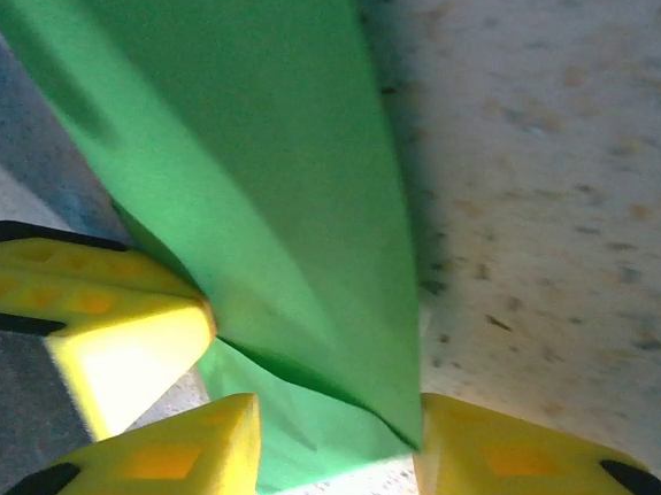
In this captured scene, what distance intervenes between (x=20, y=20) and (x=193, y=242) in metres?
0.065

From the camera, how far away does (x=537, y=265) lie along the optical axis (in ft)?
0.216

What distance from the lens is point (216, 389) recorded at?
15.8 cm

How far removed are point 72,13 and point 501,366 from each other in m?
0.109

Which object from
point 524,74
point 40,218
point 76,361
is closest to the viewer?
point 524,74

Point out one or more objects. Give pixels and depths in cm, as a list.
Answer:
- paper (258,176): 8.6 cm

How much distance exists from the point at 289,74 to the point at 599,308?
5.8cm

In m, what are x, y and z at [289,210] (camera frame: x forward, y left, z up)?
(0.086, 0.008, 0.007)

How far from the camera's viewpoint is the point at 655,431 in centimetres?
6.9

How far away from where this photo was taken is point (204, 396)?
0.589ft

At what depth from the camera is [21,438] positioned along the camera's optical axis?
0.350 ft

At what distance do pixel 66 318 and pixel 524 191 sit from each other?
0.101m

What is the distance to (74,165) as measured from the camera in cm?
13.7

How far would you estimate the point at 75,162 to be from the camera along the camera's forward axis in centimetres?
13.6

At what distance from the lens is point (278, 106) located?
0.075 metres

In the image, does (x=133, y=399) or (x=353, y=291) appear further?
(x=133, y=399)

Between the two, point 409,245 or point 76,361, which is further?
point 76,361

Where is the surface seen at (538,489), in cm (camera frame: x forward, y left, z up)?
(5.8, -2.7, -3.2)
